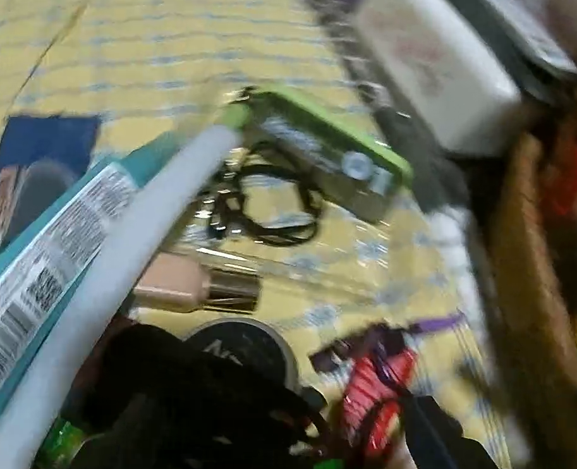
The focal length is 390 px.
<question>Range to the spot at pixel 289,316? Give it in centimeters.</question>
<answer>19.3 cm from the camera.</answer>
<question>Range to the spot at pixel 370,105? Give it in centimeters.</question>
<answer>29.7 cm from the camera.</answer>
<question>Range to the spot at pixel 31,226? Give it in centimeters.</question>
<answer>13.0 cm from the camera.</answer>
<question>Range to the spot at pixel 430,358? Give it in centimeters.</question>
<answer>20.9 cm from the camera.</answer>
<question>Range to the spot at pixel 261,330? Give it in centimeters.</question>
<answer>16.2 cm from the camera.</answer>
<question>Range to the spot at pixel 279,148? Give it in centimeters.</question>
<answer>22.0 cm from the camera.</answer>
